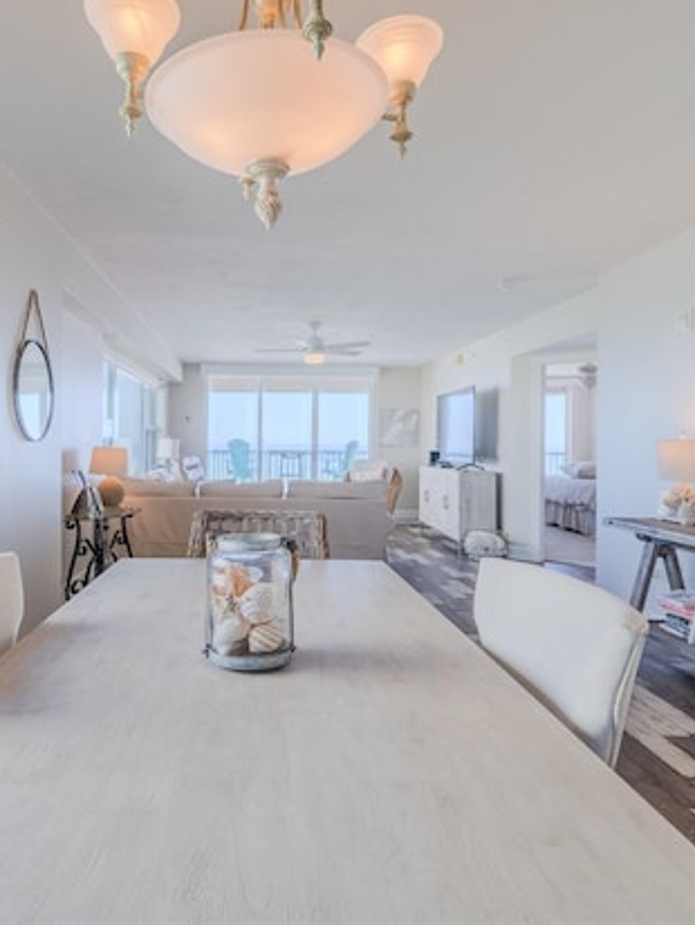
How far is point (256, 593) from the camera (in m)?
1.16
